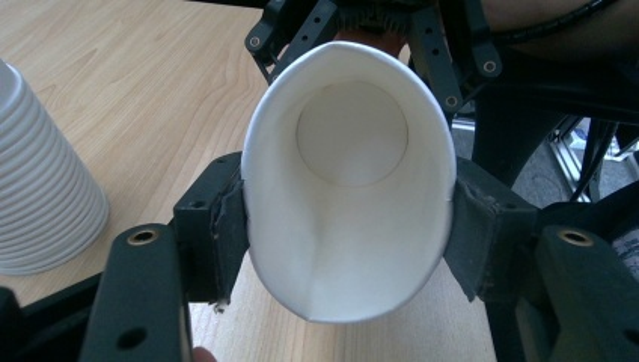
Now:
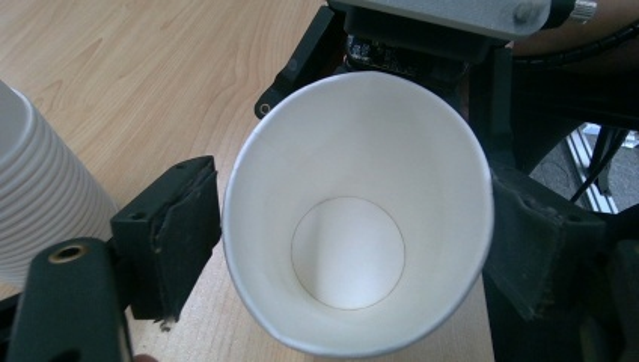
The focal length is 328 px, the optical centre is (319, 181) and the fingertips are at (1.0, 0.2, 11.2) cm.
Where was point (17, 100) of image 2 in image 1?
[7, 71]
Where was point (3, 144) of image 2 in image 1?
out of view
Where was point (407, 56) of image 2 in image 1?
[390, 5]
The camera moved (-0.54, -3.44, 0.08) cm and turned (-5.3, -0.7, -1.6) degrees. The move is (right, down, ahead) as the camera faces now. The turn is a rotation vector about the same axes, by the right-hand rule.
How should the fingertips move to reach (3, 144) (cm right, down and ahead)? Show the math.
In image 1: out of view, so can't triangulate
Depth by eye ≈ 13.7 cm
Right of the camera = (x − centre x) × depth ÷ focal length = (3 − 319) × 13.7 ÷ 328 = -13.2 cm
Down from the camera = (y − centre y) × depth ÷ focal length = (144 − 181) × 13.7 ÷ 328 = -1.5 cm
From the fingertips = (right, down, depth) − fingertips = (-13.2, -1.5, 13.7) − (1.0, 0.2, 11.2) = (-14.2, -1.7, 2.5) cm
Between the fingers? no
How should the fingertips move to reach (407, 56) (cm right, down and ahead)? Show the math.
In image 1: (390, 5)
Lens distortion: small
Corrected for the turn = (390, 5) rotated by (5.3, 0.7, 1.6) degrees = (404, -35)
Disparity in y = -35 − 56 = -91 px
Pixels from centre = -35 − 181 = -216 px
Depth = (focal length × move down − pixels from centre × move ahead) ÷ disparity = (328 × (-3.44) − (-216) × 0.08) ÷ (-91) = (-1128.32 − (-17.28)) ÷ (-91) = -1111.04 ÷ (-91) = 12.2 cm
Right of the camera = (x − centre x) × depth ÷ focal length = (407 − 319) × 12.2 ÷ 328 = 3.3 cm
Down from the camera = (y − centre y) × depth ÷ focal length = (56 − 181) × 12.2 ÷ 328 = -4.6 cm
From the fingertips = (right, down, depth) − fingertips = (3.3, -4.6, 12.2) − (1.0, 0.2, 11.2) = (2.3, -4.8, 1.0) cm
Between the fingers? no
